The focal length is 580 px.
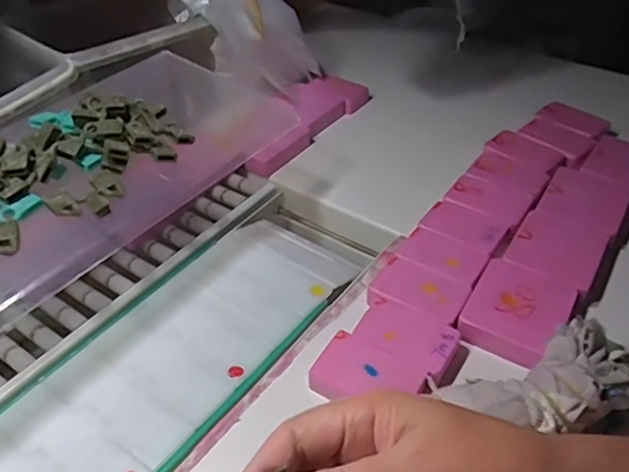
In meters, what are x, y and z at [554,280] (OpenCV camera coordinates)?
(0.188, 0.035, 0.458)

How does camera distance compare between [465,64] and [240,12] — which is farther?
[465,64]

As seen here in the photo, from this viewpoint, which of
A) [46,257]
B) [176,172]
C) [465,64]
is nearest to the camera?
[46,257]

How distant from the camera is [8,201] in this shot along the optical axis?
15.31 inches

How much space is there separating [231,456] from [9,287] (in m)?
0.247

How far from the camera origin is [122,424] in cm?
37.5

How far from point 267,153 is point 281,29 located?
0.154 metres

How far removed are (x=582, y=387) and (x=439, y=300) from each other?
121 millimetres

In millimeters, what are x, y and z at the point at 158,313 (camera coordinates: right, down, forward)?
(-120, 59, 450)

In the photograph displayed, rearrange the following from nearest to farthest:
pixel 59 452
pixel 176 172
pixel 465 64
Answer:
pixel 59 452 < pixel 176 172 < pixel 465 64

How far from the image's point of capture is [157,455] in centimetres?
36.3

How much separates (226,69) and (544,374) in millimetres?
462

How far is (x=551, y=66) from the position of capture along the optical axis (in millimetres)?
814

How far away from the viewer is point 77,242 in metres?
0.504

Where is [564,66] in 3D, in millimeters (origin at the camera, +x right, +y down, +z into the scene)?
(349, -236, 813)

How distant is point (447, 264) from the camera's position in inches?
18.62

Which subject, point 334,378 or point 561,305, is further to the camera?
point 561,305

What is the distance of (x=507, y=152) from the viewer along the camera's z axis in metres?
0.596

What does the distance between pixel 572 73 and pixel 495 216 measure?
417mm

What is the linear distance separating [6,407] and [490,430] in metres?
0.320

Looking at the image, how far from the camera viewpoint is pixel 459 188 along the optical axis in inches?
21.58

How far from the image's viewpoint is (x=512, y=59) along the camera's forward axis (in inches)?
31.19

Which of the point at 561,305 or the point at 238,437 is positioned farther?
the point at 561,305
